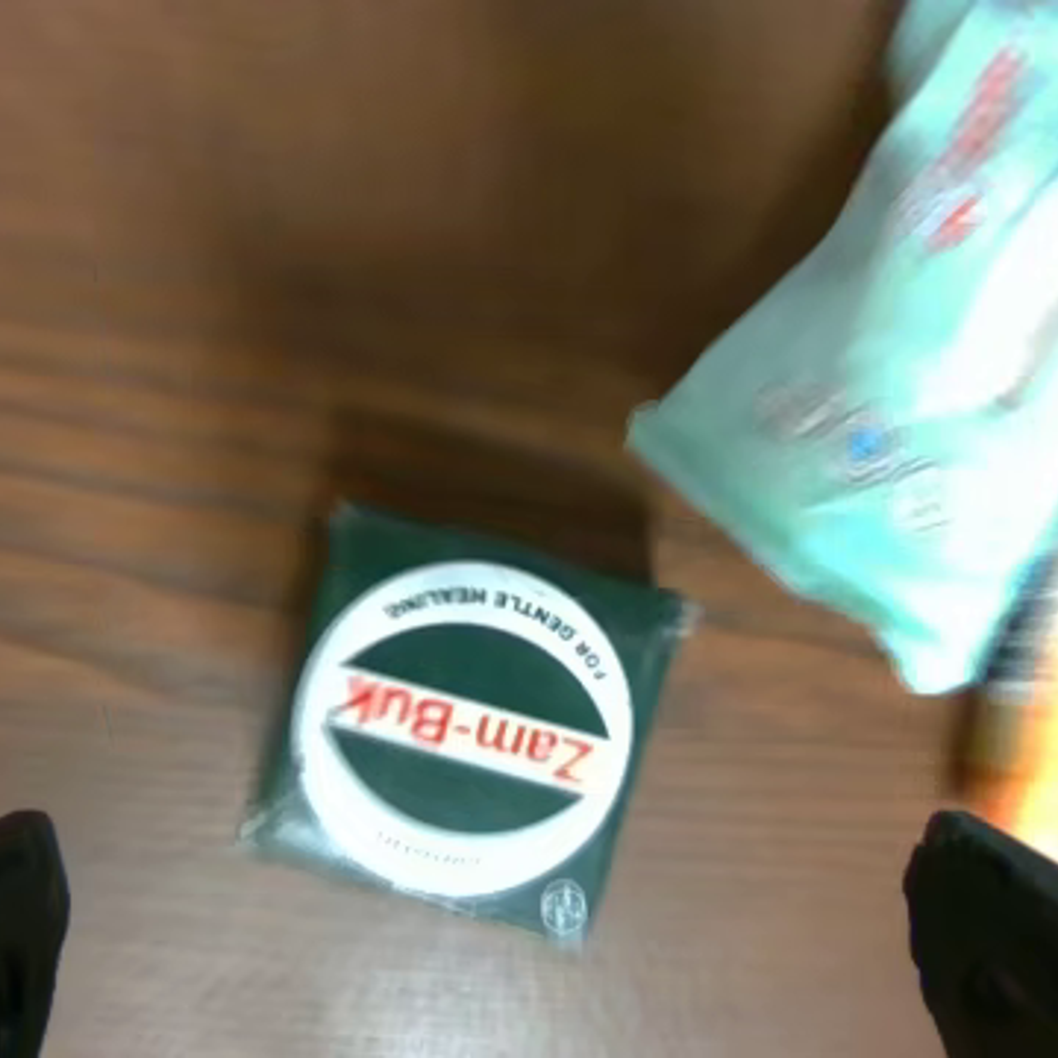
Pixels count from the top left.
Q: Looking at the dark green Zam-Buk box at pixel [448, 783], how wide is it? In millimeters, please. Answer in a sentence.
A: The real width of the dark green Zam-Buk box at pixel [448, 783] is roughly 59 millimetres.
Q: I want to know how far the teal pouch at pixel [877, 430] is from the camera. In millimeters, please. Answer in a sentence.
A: Relative to the camera, the teal pouch at pixel [877, 430] sits at a depth of 156 millimetres.
